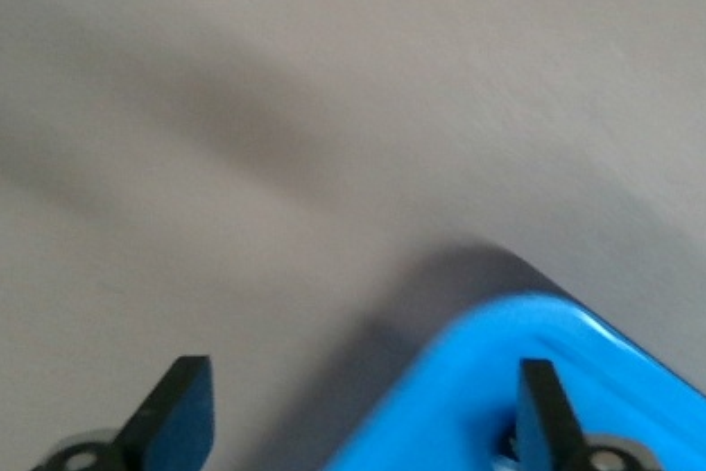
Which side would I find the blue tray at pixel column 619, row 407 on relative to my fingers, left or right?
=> Right.
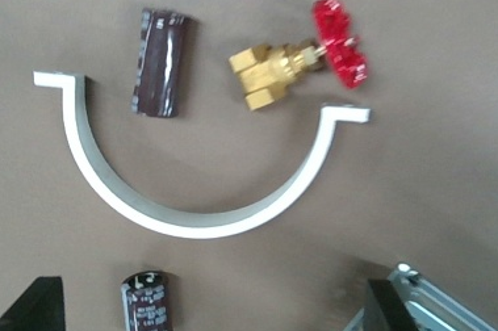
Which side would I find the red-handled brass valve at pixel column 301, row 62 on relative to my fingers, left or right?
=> Right.
